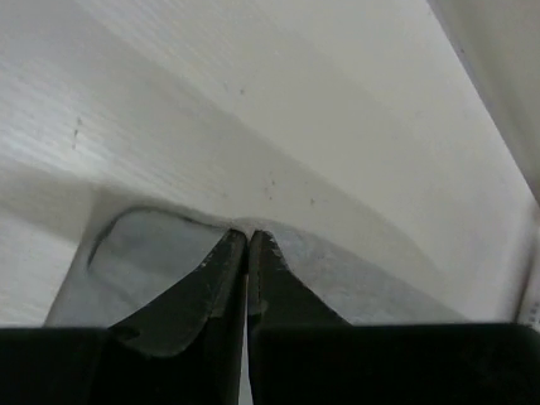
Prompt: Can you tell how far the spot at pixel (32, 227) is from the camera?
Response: approx. 19.7 cm

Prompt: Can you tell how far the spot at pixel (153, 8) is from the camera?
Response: approx. 22.1 cm

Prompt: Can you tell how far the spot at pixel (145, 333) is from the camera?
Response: approx. 7.4 cm

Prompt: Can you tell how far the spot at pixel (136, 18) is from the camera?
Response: approx. 21.6 cm

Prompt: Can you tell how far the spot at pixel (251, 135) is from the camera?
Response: approx. 27.6 cm

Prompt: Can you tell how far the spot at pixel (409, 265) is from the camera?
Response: approx. 43.0 cm

